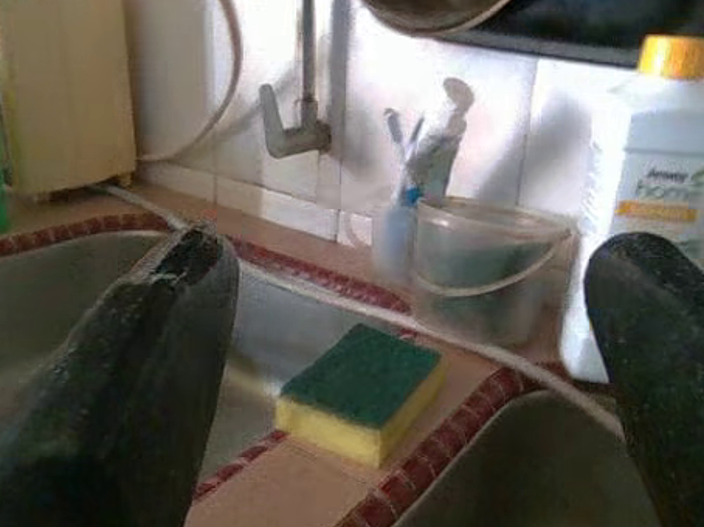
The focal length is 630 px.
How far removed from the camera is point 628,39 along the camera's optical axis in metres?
0.403

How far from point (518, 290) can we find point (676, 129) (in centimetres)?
14.4

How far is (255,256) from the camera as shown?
61.9cm

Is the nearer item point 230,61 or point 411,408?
point 411,408

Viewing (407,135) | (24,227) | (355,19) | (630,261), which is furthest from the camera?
(24,227)

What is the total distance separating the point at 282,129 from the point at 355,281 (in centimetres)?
15.6

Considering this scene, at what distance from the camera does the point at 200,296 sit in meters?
0.083

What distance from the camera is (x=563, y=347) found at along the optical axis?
43.8cm

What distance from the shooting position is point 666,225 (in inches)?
14.68

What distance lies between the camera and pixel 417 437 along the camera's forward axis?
36.4 centimetres

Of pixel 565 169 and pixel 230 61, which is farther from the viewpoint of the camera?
pixel 230 61

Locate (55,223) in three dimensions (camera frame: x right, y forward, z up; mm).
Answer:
(-314, 667, 42)

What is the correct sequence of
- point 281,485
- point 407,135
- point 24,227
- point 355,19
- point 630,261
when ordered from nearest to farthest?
point 630,261
point 281,485
point 407,135
point 355,19
point 24,227

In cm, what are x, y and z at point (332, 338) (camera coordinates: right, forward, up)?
(-1.7, 56.0, -6.6)

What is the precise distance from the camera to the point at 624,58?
0.425 metres

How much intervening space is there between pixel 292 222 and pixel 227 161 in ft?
0.378

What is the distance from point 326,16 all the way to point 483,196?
9.01 inches

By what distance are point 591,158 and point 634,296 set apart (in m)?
0.358

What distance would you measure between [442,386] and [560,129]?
22.7 cm

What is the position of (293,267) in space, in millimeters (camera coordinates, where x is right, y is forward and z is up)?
(-54, 594, -3)

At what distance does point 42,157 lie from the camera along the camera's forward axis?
682 millimetres

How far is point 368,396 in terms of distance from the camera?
364 mm

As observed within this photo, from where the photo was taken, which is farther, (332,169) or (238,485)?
(332,169)
